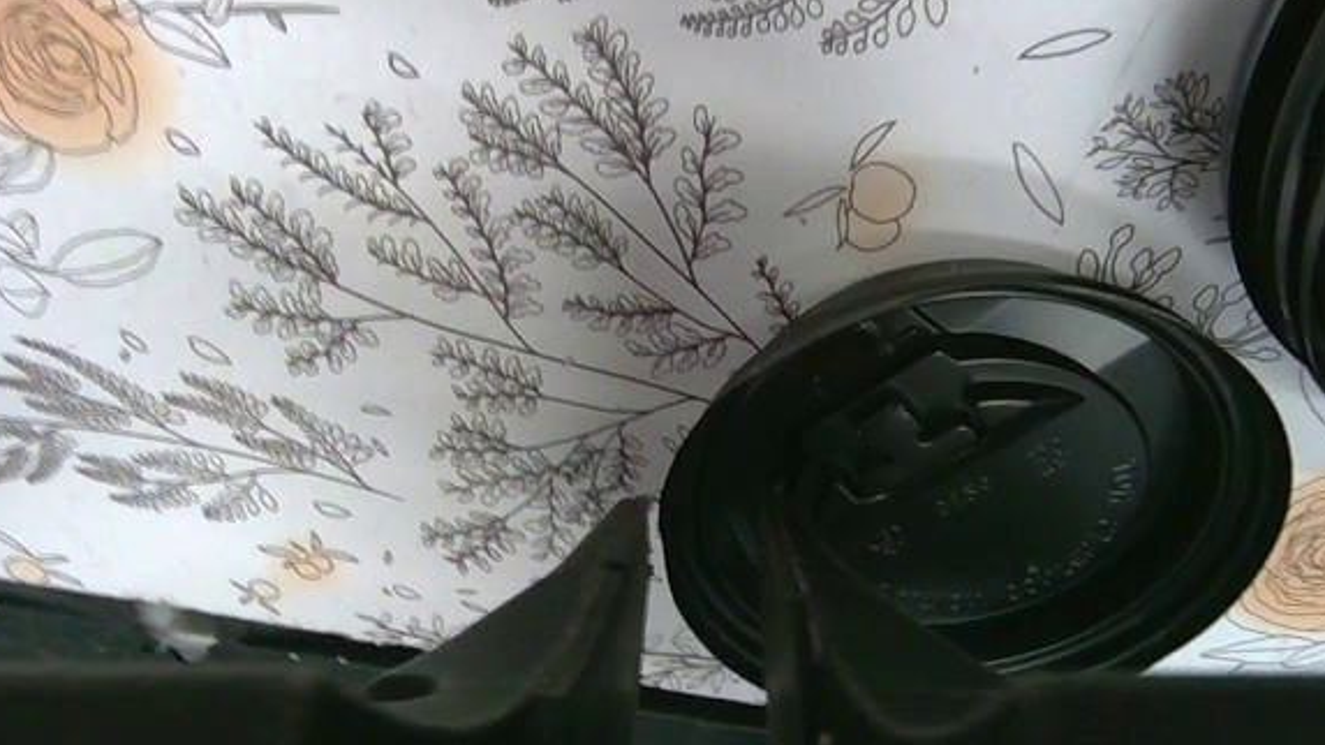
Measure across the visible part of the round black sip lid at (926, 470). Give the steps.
Real size ≈ 9.6 cm
Edge pixels: (667, 482), (1289, 455)
Size in pixels = √((1289 − 667)² + (482 − 455)²) = 623 px
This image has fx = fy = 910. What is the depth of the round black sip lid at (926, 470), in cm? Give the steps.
Depth = focal length × real size / size in pixels = 910 × 9.6 / 623 = 14.0 cm
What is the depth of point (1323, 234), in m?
0.090
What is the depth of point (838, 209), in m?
0.131
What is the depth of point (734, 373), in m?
0.148
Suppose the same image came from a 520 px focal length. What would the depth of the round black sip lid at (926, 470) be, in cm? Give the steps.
Depth = focal length × real size / size in pixels = 520 × 9.6 / 623 = 8.0 cm
